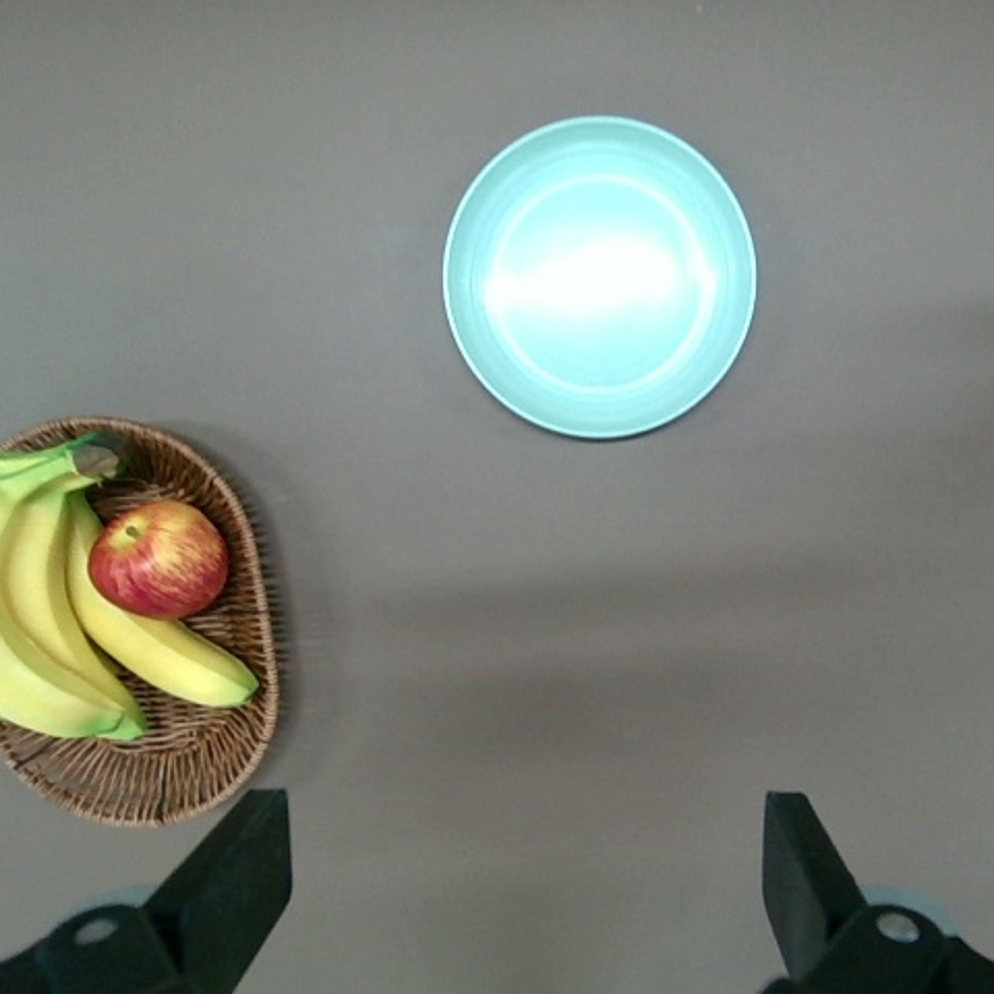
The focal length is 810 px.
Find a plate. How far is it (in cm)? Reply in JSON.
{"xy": [599, 247], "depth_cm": 51.8}
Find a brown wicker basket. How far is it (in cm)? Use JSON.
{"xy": [197, 754], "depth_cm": 54.9}
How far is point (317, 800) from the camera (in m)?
0.574
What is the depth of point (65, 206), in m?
0.519
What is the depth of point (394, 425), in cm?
53.8
